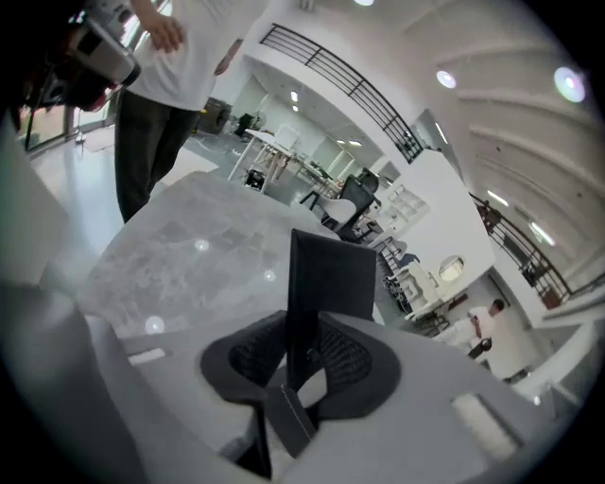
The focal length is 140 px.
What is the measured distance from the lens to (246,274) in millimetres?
258

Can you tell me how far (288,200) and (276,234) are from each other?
255.0 cm

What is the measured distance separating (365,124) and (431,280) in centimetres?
453.6

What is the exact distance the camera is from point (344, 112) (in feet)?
10.54

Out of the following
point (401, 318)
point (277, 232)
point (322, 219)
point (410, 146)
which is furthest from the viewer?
point (410, 146)

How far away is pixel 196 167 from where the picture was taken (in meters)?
1.57

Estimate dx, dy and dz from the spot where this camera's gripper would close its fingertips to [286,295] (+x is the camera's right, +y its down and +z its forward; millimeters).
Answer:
(-27, 60, 175)

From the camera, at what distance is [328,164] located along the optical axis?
6.59 m

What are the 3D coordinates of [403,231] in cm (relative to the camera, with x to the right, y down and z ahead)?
(271.6, -25.7, 342.5)

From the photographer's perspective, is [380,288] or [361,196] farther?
[380,288]

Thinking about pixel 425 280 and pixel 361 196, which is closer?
pixel 361 196

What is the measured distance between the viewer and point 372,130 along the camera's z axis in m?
3.52

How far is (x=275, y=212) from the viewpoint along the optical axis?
1.574ft

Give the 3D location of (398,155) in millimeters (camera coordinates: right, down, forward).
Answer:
(3257, -2919, 3934)

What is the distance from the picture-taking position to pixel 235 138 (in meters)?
3.81

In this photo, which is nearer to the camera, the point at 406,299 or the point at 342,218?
the point at 342,218

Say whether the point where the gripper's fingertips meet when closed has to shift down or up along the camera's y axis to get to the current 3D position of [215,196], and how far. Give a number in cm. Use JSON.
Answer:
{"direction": "up", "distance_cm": 17.4}

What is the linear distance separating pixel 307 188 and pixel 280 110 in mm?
4338

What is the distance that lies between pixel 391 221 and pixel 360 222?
94.0 centimetres

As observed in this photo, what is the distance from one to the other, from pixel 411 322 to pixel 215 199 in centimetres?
361.1

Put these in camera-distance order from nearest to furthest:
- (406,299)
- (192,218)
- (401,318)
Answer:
(192,218)
(401,318)
(406,299)

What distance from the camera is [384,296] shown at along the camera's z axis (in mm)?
2338

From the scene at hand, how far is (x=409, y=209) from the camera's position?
341.8cm

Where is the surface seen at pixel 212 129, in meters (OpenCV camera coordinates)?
(-2.322, -2.821, 2.723)

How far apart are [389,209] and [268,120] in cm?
627.7

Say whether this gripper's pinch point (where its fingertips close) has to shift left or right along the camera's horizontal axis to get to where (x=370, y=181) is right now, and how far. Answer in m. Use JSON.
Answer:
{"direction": "right", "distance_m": 0.690}

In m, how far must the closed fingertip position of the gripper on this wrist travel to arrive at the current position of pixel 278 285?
0.19
